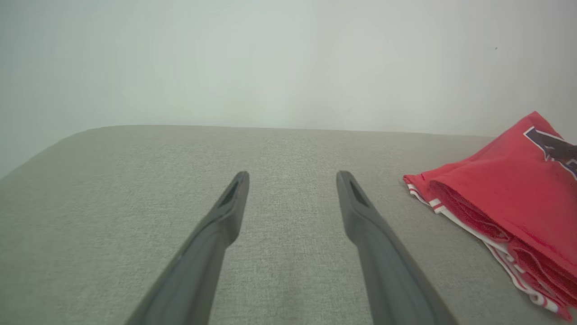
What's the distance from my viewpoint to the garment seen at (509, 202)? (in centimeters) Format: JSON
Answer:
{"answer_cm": 21.4}
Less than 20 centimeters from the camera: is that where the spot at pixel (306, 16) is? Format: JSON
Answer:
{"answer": false}
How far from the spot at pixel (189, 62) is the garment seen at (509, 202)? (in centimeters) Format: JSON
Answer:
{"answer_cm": 59.8}
